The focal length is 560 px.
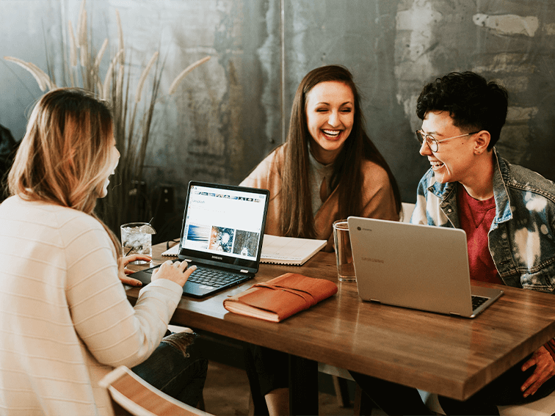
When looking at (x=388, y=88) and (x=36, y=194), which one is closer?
(x=36, y=194)

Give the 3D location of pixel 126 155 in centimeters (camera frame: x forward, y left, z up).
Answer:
(298, 81, 28)

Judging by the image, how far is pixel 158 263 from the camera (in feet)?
6.03

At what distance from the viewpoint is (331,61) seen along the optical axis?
2.79 metres

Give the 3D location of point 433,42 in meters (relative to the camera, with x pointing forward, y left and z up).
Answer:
(2.48, -0.70, 0.74)

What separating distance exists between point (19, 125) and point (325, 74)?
2393 millimetres

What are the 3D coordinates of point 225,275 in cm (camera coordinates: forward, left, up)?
(167, 16, -20)

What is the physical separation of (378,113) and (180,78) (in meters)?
1.03

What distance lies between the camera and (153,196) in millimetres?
3545

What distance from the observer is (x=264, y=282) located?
159cm

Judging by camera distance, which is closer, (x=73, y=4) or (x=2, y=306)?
(x=2, y=306)

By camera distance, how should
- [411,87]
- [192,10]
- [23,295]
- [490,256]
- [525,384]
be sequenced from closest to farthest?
1. [23,295]
2. [525,384]
3. [490,256]
4. [411,87]
5. [192,10]

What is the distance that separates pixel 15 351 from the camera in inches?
46.5

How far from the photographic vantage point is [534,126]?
231cm

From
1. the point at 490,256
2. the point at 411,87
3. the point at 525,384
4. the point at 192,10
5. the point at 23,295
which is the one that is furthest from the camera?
the point at 192,10

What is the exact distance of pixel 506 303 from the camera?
1.42 m

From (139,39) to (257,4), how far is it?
2.74ft

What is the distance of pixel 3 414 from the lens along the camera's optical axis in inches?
48.9

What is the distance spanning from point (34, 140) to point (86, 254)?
0.30 meters

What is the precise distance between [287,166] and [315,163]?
127mm

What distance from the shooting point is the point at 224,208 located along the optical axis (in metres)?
1.78

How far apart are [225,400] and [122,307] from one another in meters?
1.54
